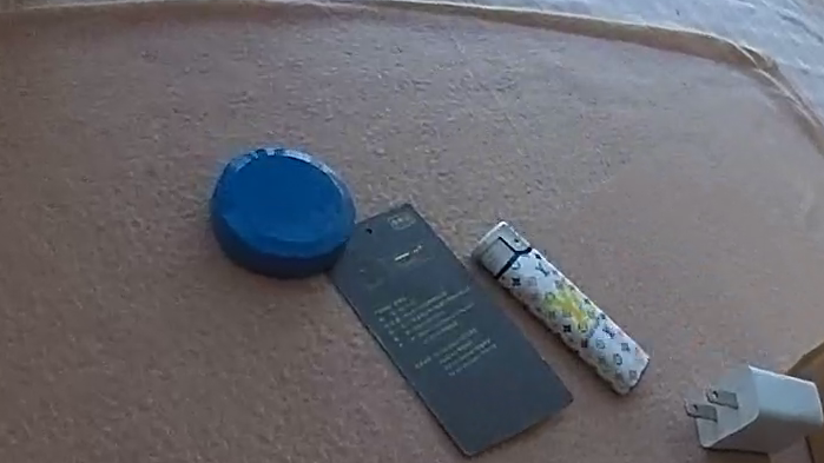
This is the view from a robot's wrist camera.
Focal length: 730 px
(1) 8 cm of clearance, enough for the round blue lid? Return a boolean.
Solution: true
